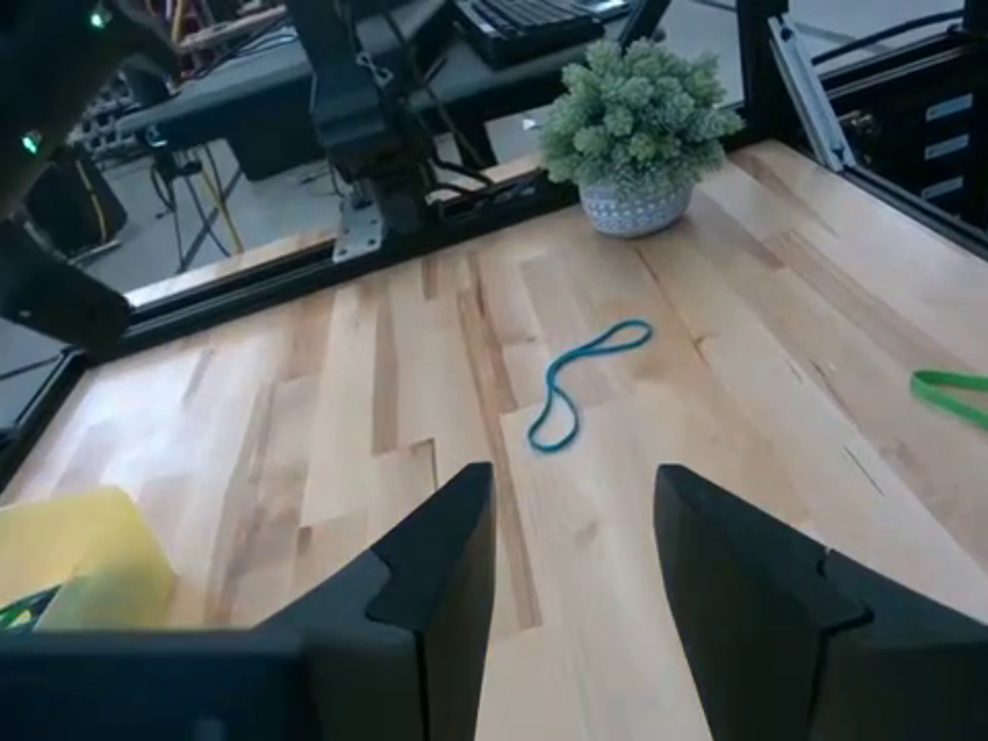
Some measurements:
I need the distance from the fingertips to the yellow bin at pixel (23, 556).
a: 0.42 m
b: 0.84 m
c: 0.21 m
a
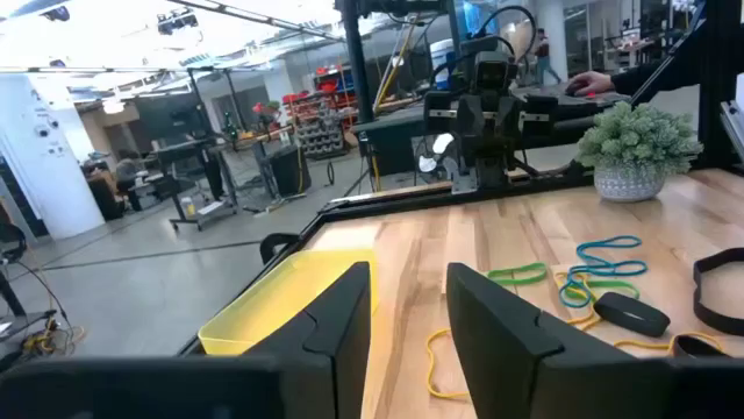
I need the distance from the fingertips to the yellow bin at pixel (228, 327).
a: 0.28 m
b: 0.16 m
a
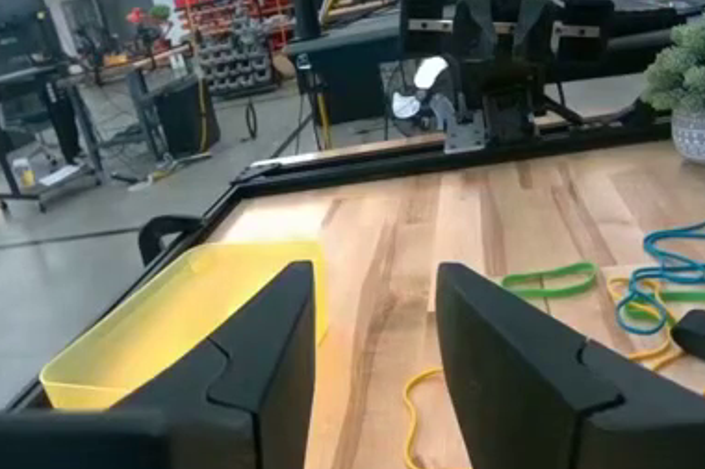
I need the distance from the fingertips to the yellow bin at pixel (108, 364).
a: 0.29 m
b: 0.14 m
c: 0.10 m
d: 0.20 m
a
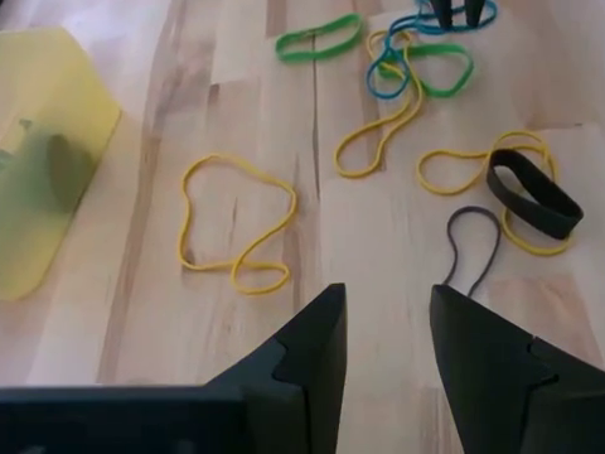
I need the distance from the fingertips to the yellow bin at pixel (30, 105).
a: 0.28 m
b: 0.95 m
c: 0.51 m
a
